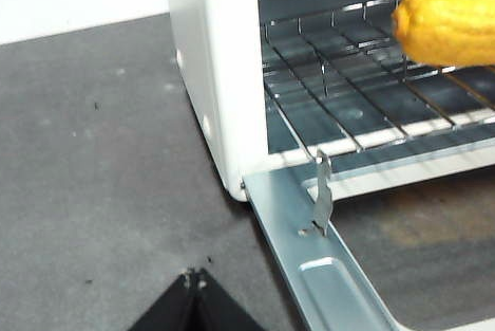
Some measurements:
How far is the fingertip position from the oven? That's about 28.4cm.
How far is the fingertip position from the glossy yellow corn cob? That's about 20.5cm.
